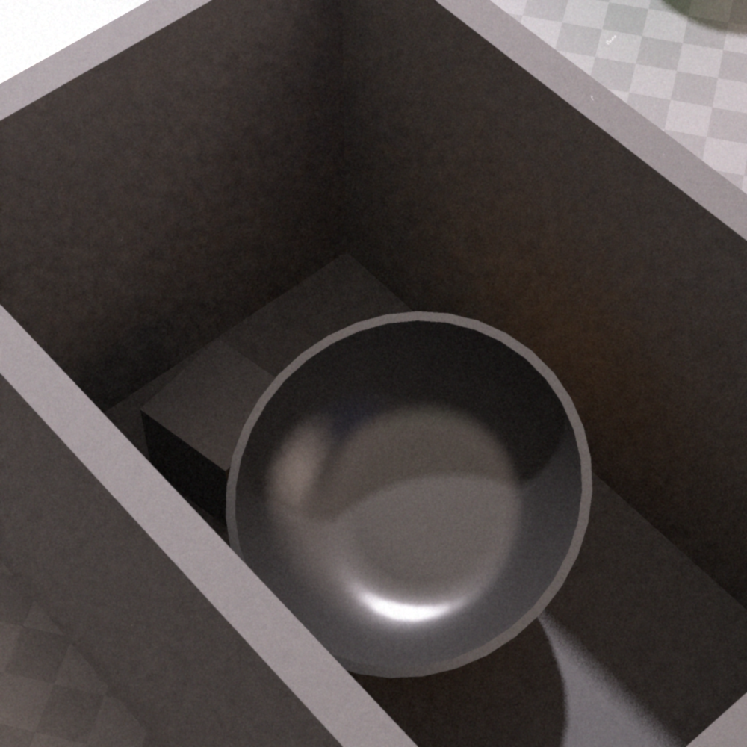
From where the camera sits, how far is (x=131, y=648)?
538 millimetres

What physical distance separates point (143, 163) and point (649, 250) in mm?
172

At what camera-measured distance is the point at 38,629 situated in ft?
2.024

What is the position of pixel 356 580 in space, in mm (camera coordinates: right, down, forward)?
(-5, 65, 549)

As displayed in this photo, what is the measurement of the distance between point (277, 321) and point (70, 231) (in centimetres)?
12.9

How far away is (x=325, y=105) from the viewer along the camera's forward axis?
0.638m

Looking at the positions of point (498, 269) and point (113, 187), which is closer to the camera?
point (113, 187)

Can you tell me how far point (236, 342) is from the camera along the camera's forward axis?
2.254 ft

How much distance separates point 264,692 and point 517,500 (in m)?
0.133

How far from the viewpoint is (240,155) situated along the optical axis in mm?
622

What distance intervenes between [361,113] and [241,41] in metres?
0.071

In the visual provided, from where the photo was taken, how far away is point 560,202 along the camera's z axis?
1.857 ft

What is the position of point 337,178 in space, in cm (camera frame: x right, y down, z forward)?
(-1.4, -7.5, 67.4)

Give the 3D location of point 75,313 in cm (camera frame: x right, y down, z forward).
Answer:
(-10.4, -2.1, 61.5)

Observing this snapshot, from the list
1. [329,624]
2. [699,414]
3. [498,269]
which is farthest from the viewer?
[498,269]

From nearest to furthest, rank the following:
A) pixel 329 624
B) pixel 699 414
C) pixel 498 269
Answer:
1. pixel 329 624
2. pixel 699 414
3. pixel 498 269

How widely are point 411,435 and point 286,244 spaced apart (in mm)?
146

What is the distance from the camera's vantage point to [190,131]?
1.948 feet

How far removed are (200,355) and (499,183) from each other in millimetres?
127

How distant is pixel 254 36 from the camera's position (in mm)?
585

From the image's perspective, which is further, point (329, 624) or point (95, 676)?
point (95, 676)

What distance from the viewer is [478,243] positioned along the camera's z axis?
624 mm

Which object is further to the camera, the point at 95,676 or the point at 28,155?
the point at 95,676
